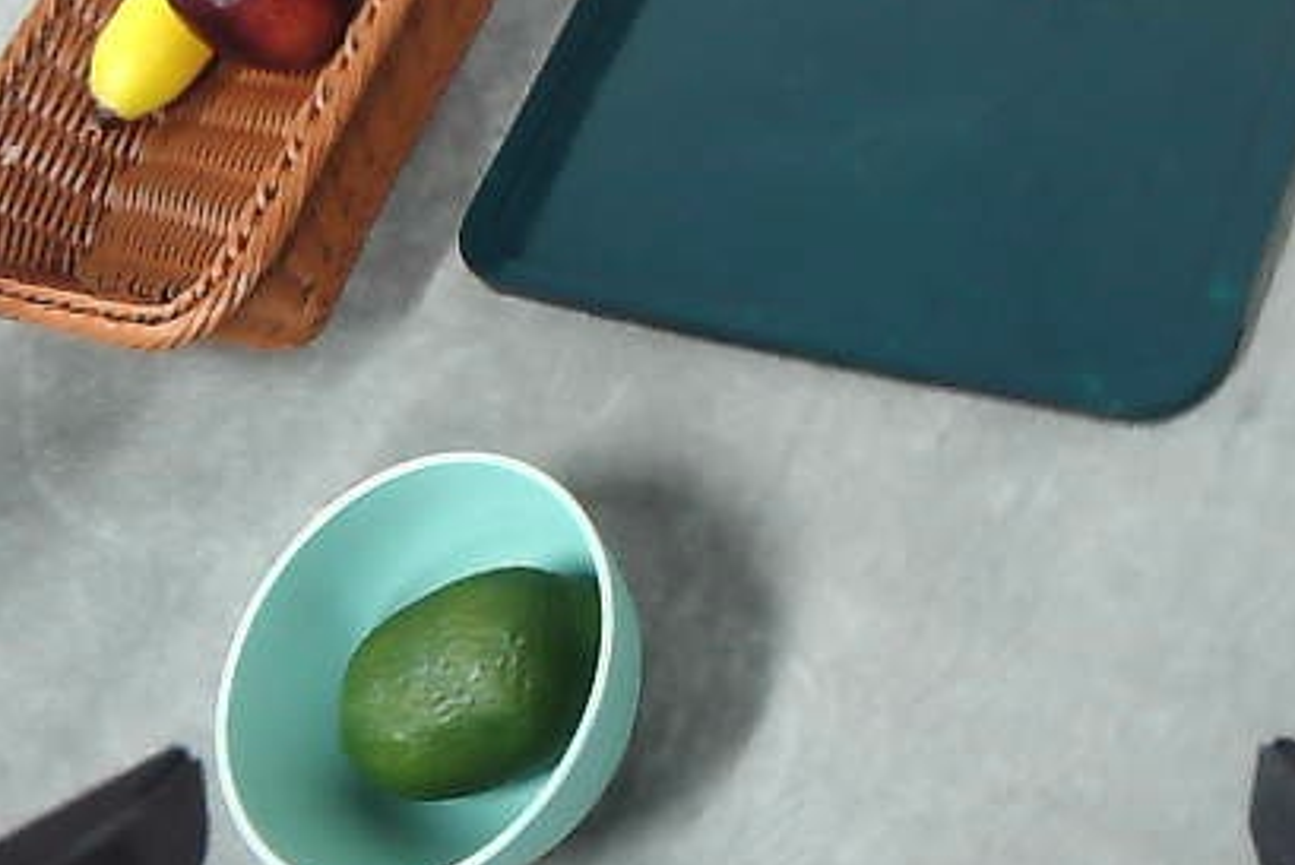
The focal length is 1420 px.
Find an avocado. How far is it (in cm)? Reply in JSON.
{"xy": [467, 682], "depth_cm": 36.9}
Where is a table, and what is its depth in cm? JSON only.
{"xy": [1021, 704], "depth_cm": 35.8}
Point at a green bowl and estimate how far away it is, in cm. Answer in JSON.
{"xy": [273, 768], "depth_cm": 38.2}
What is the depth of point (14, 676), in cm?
50.5
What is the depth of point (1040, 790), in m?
0.347
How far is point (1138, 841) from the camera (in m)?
0.333
